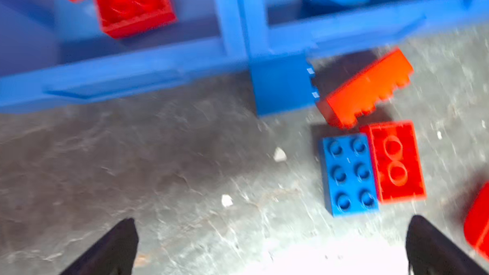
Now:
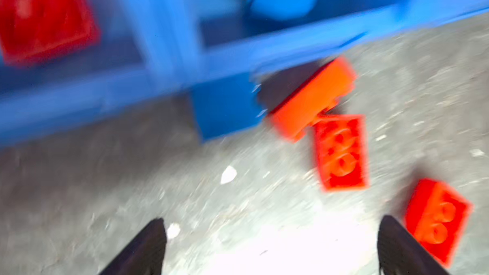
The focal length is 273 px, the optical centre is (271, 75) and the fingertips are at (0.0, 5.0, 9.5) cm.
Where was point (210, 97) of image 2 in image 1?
[271, 73]
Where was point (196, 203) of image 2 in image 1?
[248, 176]
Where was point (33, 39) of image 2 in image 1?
[125, 12]
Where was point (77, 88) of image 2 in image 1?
[158, 56]
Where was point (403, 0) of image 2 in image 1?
out of view
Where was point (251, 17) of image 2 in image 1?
[310, 3]
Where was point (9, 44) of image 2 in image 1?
[106, 16]
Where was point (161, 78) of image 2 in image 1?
[231, 47]
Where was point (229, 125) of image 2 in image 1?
[286, 103]
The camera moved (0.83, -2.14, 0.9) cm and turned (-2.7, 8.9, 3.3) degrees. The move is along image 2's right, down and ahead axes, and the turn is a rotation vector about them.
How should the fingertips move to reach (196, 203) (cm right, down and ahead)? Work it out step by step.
Match in image 1: (248, 176)
Lens distortion: small
Corrected for the turn = (248, 176) rotated by (2.7, -8.9, -3.3) degrees = (211, 166)
Shift in y = 166 - 203 = -37 px
Pixels from centre = 166 - 75 = 91 px
Depth = (focal length · move down - pixels from centre · move ahead) / shift = (273 · (-2.14) - 91 · 0.9) / (-37) = (-584.22 - 81.9) / (-37) = -666.12 / (-37) = 18.0 cm
Right of the camera ≈ -5.0 cm
Down from the camera ≈ 7.9 cm
From the fingertips = (right, down, depth) - fingertips = (-5.0, 7.9, 18.0) - (0.0, 5.0, 9.5) = (-5.0, 2.9, 8.5) cm
Would closing now pinch that exact spot? no
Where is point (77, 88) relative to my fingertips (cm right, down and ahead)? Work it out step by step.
Match in image 1: (158, 56)
Lens distortion: small
Corrected for the turn = (158, 56) rotated by (2.7, -8.9, -3.3) degrees = (102, 49)
Shift in y = 49 - 88 = -39 px
Pixels from centre = 49 - 75 = -26 px
Depth = (focal length · move down - pixels from centre · move ahead) / shift = (273 · (-2.14) - (-26) · 0.9) / (-39) = (-584.22 - (-23.4)) / (-39) = -560.82 / (-39) = 14.4 cm
Right of the camera = (x - centre x) · depth / focal length = (77 - 271) · 14.4 / 273 = -10.2 cm
Down from the camera = (y - centre y) · depth / focal length = (88 - 75) · 14.4 / 273 = 0.7 cm
From the fingertips = (right, down, depth) - fingertips = (-10.2, 0.7, 14.4) - (0.0, 5.0, 9.5) = (-10.2, -4.3, 4.9) cm
Would closing now pinch that exact spot? no
